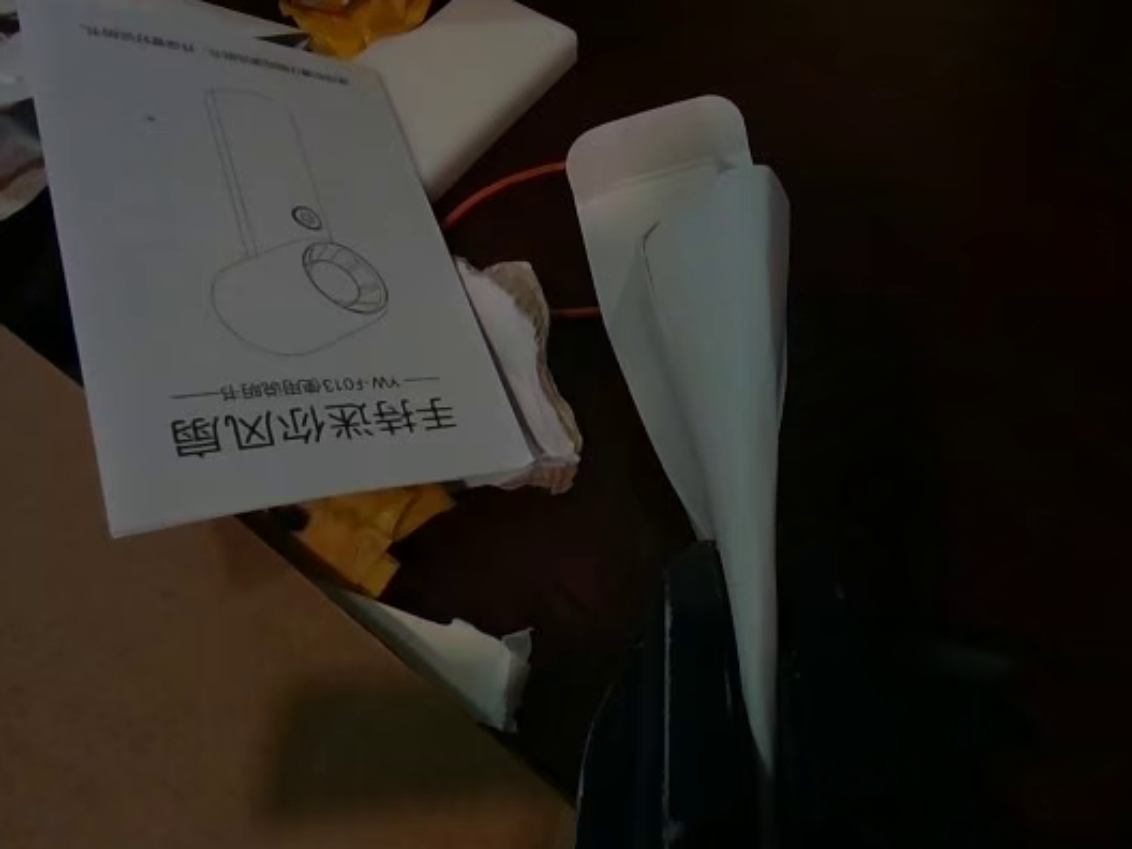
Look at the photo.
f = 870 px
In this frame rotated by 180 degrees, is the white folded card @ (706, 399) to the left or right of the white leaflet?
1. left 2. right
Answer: 1
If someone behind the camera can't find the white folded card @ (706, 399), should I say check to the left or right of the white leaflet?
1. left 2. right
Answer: 2
